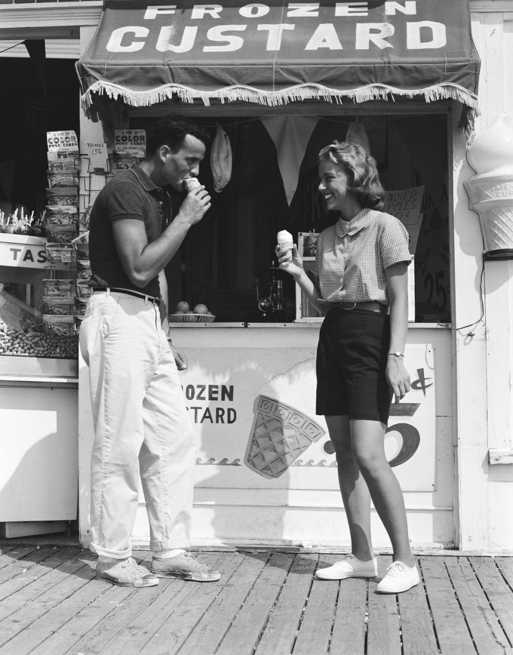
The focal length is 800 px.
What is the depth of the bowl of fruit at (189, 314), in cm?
460.0
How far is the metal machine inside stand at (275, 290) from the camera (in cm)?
487.1
